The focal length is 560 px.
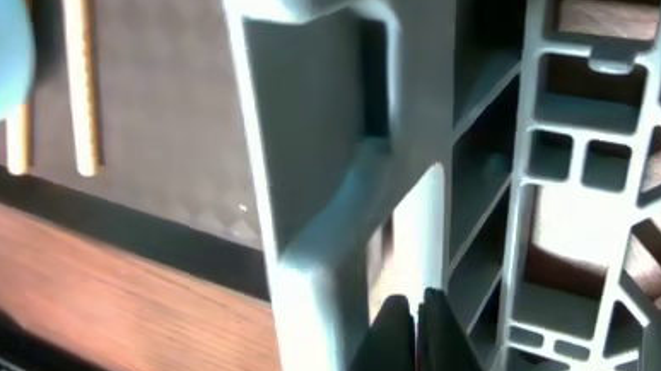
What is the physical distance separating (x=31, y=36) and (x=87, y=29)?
0.025 metres

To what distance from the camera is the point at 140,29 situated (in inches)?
8.10

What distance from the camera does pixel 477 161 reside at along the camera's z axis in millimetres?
147

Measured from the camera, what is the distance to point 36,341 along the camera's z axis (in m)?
0.420

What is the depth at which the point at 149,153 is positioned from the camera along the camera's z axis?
9.44 inches

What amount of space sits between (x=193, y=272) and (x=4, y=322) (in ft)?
0.855

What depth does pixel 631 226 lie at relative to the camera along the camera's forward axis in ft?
0.461

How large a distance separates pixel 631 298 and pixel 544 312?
2.9cm

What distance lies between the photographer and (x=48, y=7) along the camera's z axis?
0.226 m

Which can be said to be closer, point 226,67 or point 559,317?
point 559,317

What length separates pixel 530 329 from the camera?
17.1 centimetres

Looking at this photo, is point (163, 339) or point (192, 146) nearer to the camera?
point (192, 146)

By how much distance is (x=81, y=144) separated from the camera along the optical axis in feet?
0.839

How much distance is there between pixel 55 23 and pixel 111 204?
0.282ft

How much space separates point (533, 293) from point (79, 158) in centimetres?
20.2

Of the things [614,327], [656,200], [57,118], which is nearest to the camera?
[656,200]

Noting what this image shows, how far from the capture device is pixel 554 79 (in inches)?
5.40

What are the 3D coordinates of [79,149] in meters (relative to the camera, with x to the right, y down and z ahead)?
(-0.109, -0.016, 0.258)

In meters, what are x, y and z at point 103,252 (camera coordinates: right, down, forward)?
(-0.116, 0.034, 0.309)

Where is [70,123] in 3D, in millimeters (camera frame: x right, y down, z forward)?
(-113, -28, 258)

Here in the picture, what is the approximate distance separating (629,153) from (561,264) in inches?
1.78

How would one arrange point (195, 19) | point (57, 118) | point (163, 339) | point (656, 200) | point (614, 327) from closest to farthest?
point (656, 200), point (614, 327), point (195, 19), point (57, 118), point (163, 339)
